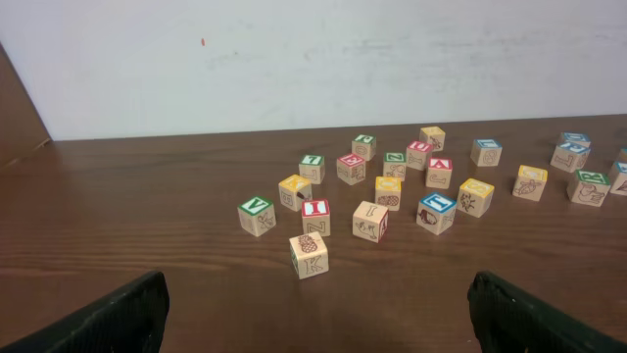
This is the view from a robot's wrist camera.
Question: Should a hand pushing the block at (368, 216) toward the gripper rest on its left side, camera's view? Answer in JSON.
Answer: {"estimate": "no"}

Question: Someone behind the camera is looking at the block at (368, 216). Which way should they turn their head to see the cube at (256, 211), left or right? Answer in JSON.
Answer: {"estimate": "left"}

